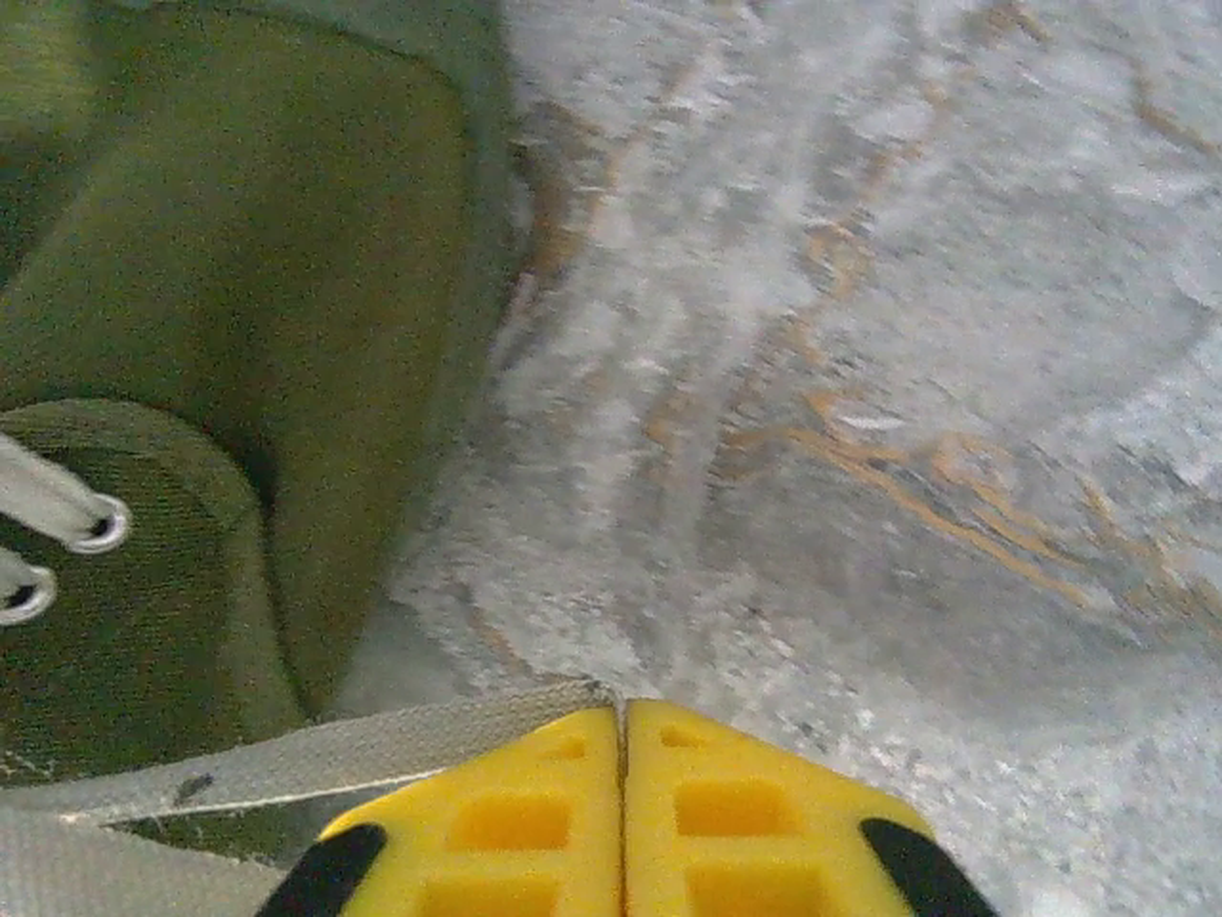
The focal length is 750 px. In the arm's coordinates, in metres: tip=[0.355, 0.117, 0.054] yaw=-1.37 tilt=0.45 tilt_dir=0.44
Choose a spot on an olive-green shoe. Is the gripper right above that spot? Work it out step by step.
Olive-green shoe: pixel (256, 195)
Spot straight below the gripper: (645, 659)
Offset right in the image ≈ -0.064 m
Offset up in the image ≈ 0.081 m
Image right, in the arm's axes = (cos(yaw), sin(yaw)) = (cos(-1.37), sin(-1.37)) = (0.199, -0.980)
Image up, in the arm's axes = (-sin(yaw), cos(yaw)) = (0.980, 0.199)
Move = offset right × image right + offset up × image up = -0.064 × (0.199, -0.980) + 0.081 × (0.980, 0.199) = (0.067, 0.079) m
Goal = tip + move = (0.355, 0.117) + (0.067, 0.079) = (0.422, 0.196) m
Length of the move = √(0.067² + 0.079²) = 0.104 m
Lined up (within 0.02 m)? 0.104 ≥ 0.02, so no
